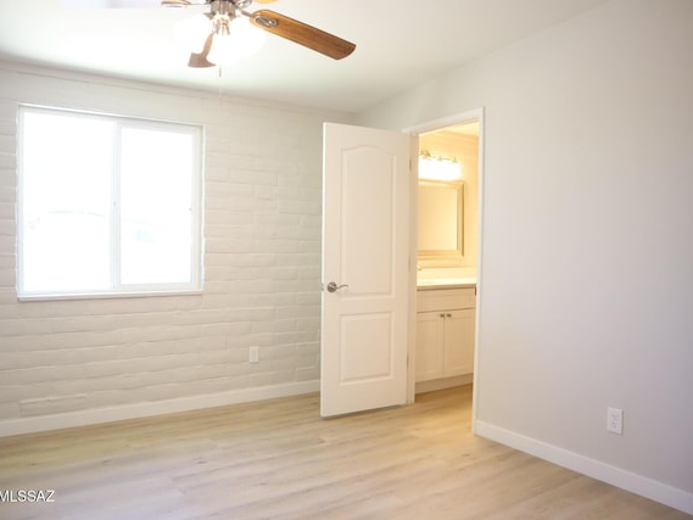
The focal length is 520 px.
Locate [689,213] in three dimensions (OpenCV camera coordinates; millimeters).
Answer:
(1525, -205, 2359)

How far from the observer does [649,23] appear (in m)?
2.49

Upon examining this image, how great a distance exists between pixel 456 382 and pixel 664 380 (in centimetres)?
227

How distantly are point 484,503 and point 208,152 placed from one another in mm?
3016

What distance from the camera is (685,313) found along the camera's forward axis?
2387mm

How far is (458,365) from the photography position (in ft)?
14.7

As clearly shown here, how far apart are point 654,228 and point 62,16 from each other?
3122 mm

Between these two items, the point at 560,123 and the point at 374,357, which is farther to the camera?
the point at 374,357

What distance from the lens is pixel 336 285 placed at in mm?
3708

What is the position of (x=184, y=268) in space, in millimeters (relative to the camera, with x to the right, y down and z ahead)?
(-1245, 66, 4010)

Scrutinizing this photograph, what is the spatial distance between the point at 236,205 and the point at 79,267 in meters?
1.21

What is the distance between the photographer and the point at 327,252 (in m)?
3.68

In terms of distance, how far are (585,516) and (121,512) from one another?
207 centimetres

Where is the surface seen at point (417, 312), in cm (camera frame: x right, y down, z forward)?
(56, 42, 421)

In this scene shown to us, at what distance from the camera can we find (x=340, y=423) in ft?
11.9

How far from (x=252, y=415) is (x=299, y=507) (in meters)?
1.47

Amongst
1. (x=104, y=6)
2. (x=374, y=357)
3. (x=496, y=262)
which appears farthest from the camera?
(x=374, y=357)

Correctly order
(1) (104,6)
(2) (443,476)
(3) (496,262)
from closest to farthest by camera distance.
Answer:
(1) (104,6)
(2) (443,476)
(3) (496,262)

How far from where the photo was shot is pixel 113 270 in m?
3.72

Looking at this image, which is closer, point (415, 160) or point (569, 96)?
point (569, 96)

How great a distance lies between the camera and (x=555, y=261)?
293 centimetres

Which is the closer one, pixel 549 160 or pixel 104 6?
pixel 104 6

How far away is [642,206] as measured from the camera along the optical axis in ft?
8.31
